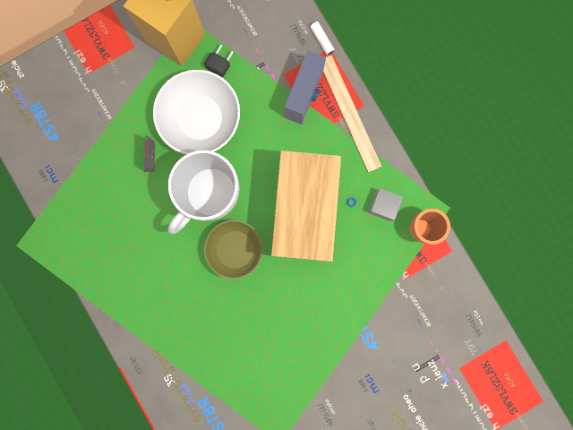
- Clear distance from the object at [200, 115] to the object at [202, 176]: 0.7 centimeters
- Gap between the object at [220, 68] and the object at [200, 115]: 1.3 centimeters
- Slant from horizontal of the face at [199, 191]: 0°
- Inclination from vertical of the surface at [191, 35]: 0°
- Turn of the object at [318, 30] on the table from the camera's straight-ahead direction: 30°
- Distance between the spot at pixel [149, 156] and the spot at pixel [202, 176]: 8.4 centimeters
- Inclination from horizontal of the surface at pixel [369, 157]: 0°
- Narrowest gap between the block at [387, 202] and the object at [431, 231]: 2.3 centimeters
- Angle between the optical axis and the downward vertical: 4°
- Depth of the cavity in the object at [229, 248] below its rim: 2.5 centimeters
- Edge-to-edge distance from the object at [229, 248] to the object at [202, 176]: 0.7 centimeters
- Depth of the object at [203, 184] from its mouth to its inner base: 9.1 centimeters
